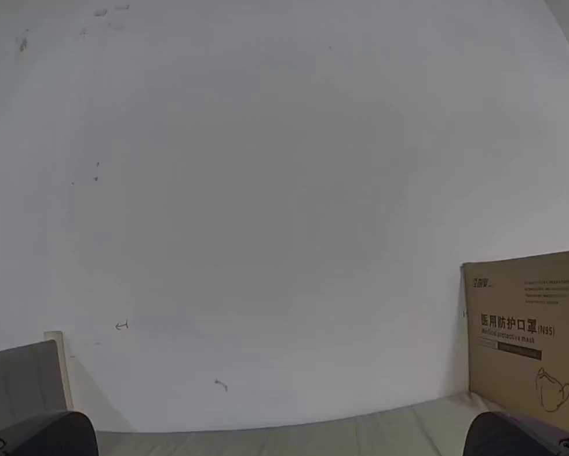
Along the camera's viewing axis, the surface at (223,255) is 108.5 cm out.
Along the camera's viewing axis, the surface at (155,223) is 109.2 cm out.
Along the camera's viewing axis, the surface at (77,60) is 121.1 cm out.
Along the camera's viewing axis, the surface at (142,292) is 104.5 cm out.
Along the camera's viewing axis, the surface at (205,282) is 106.5 cm out.
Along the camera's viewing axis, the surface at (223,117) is 117.5 cm out.
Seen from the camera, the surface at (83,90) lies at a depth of 117.9 cm.
